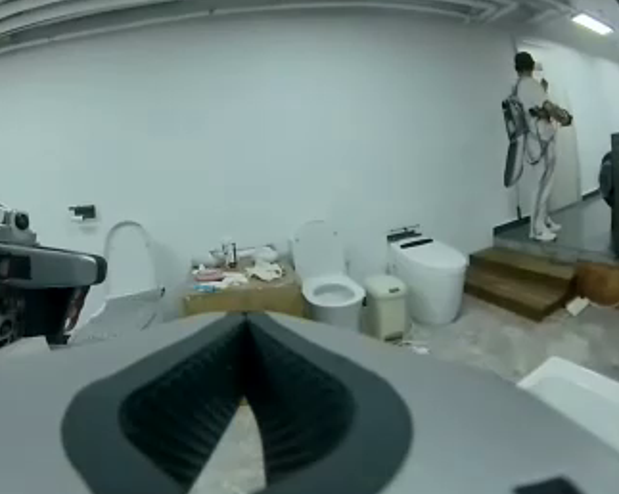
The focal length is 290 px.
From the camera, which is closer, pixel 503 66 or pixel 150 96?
pixel 150 96

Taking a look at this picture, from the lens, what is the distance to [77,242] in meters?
1.693

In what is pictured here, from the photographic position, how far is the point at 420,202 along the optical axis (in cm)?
243.1

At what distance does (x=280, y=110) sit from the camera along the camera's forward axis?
6.362 ft

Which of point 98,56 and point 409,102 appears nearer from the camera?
point 98,56

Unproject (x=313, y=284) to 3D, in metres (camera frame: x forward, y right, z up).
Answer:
(1.963, 0.027, -0.246)

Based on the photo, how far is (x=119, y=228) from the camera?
162.4 cm

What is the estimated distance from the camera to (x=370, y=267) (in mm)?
2394

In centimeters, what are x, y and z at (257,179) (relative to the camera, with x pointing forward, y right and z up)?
(199.1, -36.0, 47.5)

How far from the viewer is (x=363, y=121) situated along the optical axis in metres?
2.148

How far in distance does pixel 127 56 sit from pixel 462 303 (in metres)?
3.199

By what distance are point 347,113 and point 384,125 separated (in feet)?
1.085

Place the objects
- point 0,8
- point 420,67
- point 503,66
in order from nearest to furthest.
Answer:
point 0,8, point 420,67, point 503,66

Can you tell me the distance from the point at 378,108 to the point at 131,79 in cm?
195.1

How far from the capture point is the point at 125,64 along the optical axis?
1522mm

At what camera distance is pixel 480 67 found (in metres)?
2.437

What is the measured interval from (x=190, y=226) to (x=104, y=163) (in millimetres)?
780

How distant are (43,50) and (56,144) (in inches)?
32.17

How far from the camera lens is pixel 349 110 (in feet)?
6.882

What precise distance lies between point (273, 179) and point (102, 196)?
4.091 ft

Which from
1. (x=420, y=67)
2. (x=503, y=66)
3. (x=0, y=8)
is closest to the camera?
(x=0, y=8)

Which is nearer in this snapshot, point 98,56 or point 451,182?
point 98,56

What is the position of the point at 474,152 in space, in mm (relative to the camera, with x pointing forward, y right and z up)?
(2541, 1586, 807)
